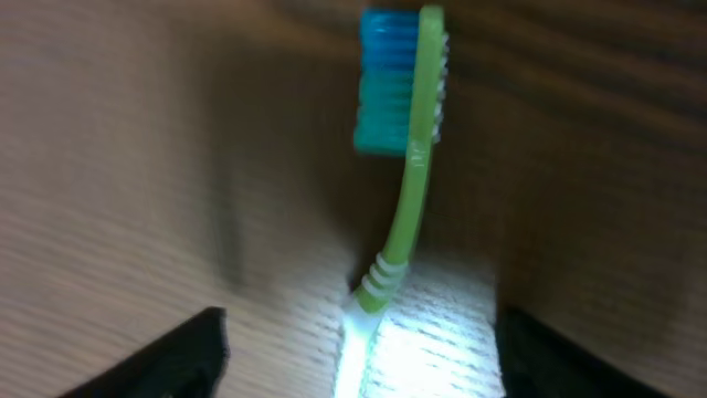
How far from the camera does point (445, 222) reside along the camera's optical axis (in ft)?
0.30

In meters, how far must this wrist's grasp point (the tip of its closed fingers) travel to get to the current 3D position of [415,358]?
0.02

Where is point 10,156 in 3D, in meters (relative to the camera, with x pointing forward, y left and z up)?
(0.107, 0.104, 0.013)

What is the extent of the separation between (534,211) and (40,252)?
14.8 cm

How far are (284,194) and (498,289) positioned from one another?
0.202 ft

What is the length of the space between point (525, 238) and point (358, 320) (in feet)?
0.15

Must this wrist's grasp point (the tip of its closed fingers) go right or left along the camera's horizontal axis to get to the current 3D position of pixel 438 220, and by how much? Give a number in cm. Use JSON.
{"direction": "right", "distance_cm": 2.2}

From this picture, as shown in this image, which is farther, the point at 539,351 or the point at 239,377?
the point at 239,377

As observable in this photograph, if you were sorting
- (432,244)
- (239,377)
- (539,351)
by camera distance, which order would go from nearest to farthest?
(539,351), (432,244), (239,377)

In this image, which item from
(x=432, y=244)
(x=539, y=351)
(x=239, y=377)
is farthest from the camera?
(x=239, y=377)

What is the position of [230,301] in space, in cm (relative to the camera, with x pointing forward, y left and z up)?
(10.8, 3.8, -3.1)

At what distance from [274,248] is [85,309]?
73 millimetres

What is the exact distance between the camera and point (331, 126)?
0.09 meters

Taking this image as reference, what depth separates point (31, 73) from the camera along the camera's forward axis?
0.324 ft

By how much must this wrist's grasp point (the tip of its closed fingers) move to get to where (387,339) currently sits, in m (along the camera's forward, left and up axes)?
(0.007, -0.010, -0.006)

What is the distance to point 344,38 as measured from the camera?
0.08m

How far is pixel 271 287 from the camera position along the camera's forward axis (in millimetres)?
104

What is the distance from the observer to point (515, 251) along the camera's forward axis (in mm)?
90

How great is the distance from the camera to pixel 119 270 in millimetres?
111

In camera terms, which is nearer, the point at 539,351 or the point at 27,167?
the point at 539,351

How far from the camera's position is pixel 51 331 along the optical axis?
12.3cm

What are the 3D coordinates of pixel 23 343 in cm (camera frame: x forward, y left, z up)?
(12.6, 11.8, -5.1)

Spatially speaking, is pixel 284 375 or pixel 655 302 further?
pixel 284 375

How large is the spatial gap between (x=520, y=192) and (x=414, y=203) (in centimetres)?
2.6

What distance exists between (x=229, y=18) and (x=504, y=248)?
8.8 cm

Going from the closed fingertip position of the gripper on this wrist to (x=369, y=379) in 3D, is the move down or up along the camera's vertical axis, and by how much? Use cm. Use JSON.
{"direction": "down", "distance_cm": 2.0}

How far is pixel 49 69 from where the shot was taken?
9.8cm
